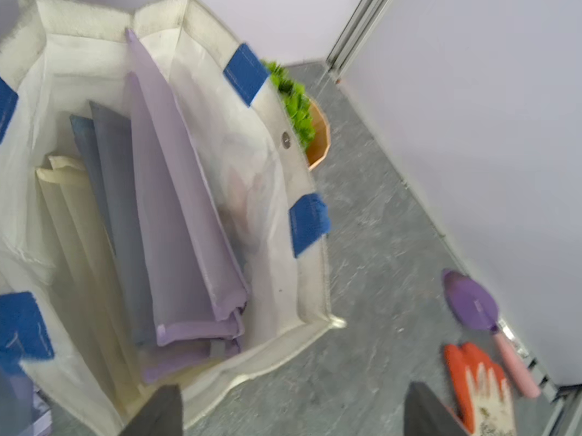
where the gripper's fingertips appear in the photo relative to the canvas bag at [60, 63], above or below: below
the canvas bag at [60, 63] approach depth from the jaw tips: 25.2 cm
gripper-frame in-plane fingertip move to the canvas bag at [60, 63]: 18.3 cm to the left; 4.5 cm up
